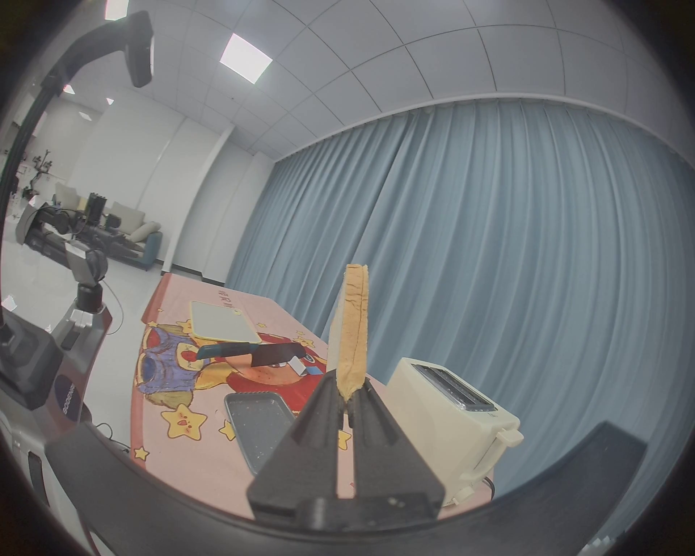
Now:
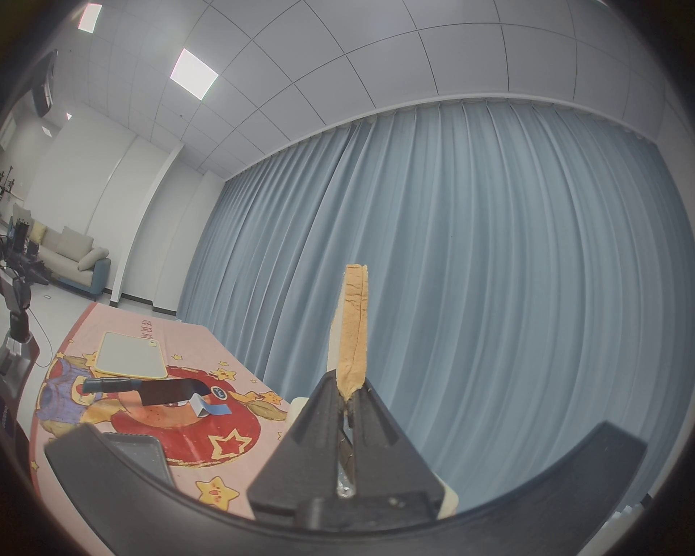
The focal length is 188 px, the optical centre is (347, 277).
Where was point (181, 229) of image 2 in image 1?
[232, 207]
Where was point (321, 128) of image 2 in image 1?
[376, 115]
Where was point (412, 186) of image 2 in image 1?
[471, 183]
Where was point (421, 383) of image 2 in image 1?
[464, 367]
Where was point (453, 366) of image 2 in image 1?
[495, 355]
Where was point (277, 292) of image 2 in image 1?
[334, 272]
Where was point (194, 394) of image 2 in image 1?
[294, 357]
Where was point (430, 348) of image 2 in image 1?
[476, 336]
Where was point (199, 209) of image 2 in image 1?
[250, 188]
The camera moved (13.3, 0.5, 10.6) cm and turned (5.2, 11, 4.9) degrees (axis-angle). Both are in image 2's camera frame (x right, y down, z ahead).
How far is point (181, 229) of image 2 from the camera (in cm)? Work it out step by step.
In image 1: (232, 207)
Lens distortion: too large to triangulate
Depth by eye ≈ 273.8 cm
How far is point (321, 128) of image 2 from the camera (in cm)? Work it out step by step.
In image 1: (376, 115)
Lens distortion: too large to triangulate
Depth by eye ≈ 181.7 cm
